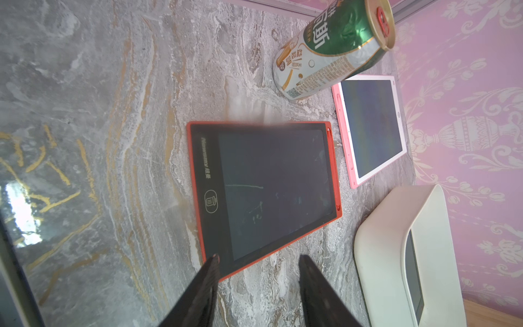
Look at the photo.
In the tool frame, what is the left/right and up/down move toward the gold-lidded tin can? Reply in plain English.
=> You'd go 0.071 m to the right and 0.101 m up.
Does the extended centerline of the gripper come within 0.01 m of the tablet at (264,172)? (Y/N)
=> N
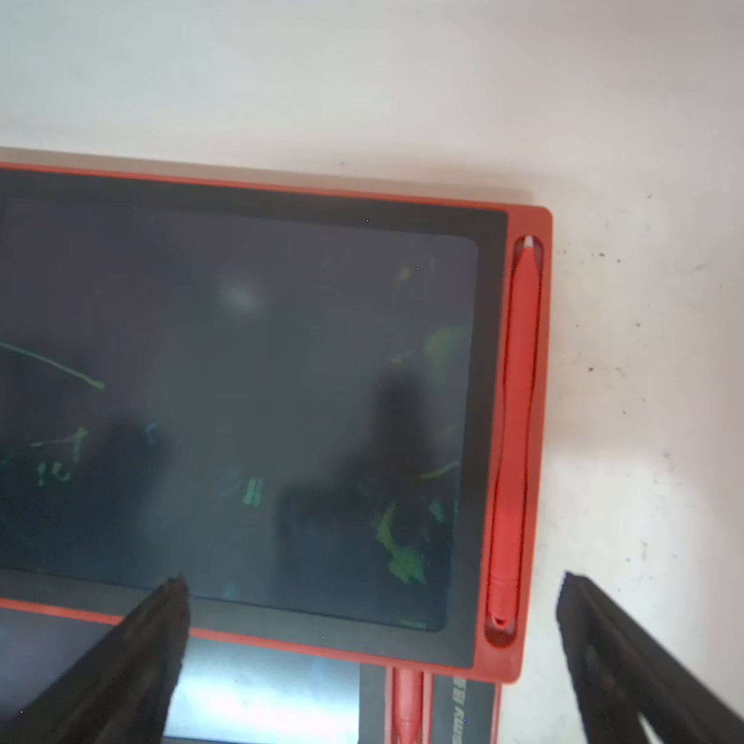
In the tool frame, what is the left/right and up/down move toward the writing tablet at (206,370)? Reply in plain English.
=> You'd go 0.058 m to the left and 0.021 m up.
